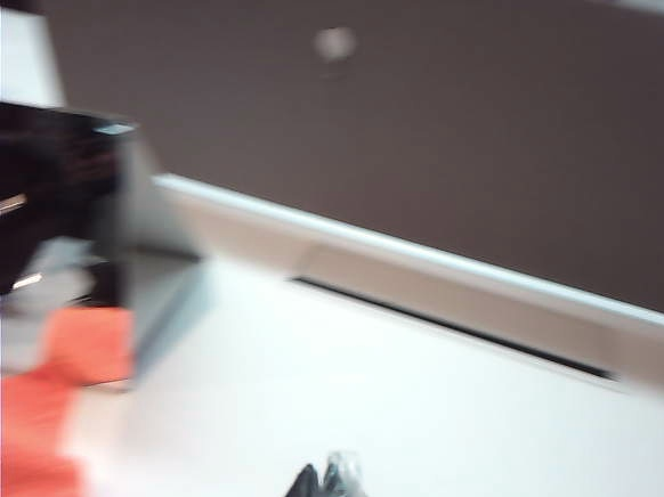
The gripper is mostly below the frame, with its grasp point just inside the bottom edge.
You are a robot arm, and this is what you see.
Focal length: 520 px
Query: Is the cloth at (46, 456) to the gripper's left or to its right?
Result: left
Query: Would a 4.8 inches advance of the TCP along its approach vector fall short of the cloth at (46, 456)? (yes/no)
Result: yes
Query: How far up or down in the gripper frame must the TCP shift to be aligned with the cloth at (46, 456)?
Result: down by 8.1 inches
